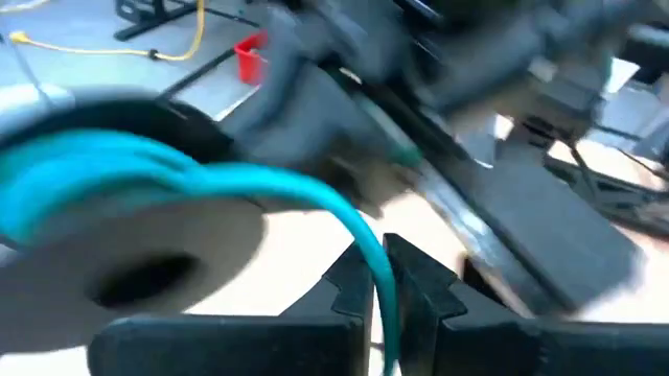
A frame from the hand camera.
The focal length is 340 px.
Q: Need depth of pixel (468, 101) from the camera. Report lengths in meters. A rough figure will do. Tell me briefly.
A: Along the camera's viewing axis, pixel (468, 101) is 0.11 meters out.
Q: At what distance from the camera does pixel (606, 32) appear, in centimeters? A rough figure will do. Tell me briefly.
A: The camera is separated from pixel (606, 32) by 12 centimeters.
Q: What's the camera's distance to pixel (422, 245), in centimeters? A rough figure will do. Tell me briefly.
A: In camera coordinates, pixel (422, 245) has a depth of 37 centimeters.
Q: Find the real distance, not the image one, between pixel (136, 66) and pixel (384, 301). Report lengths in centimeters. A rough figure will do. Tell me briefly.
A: A string stretched from pixel (136, 66) to pixel (384, 301) would measure 240 centimeters.
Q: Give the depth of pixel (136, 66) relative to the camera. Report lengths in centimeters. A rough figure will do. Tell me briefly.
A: The camera is separated from pixel (136, 66) by 200 centimeters.
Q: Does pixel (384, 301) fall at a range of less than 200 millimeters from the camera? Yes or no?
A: Yes.
